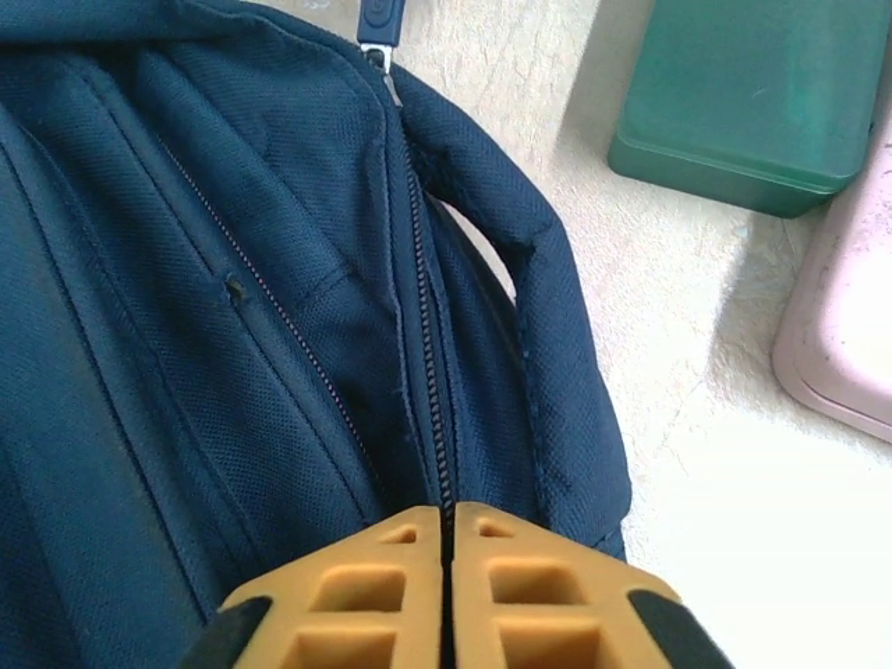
<question>aim check on the bag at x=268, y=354, tolerance 20 millimetres
Answer yes or no.</question>
<answer>No</answer>
<question>Please say distance from gripper finger tip until the green case at x=750, y=98. Roughly is fine. Tell me briefly.</question>
<answer>154 millimetres from the fingertips.</answer>
<question>What's the range from the camera to the bag? Roughly is fine. Tell me briefly.</question>
<answer>Roughly 120 millimetres from the viewpoint.</answer>
<question>For alignment with the pink case at x=831, y=358, would you move the gripper left or right? Tell me briefly.</question>
<answer>Looks like right.</answer>
<question>How far in front of the tool tip does the pink case at x=831, y=358 sit along the approach axis, ignoring sideways offset? Roughly is fine. Tell me briefly.</question>
<answer>52 millimetres along the approach axis.</answer>
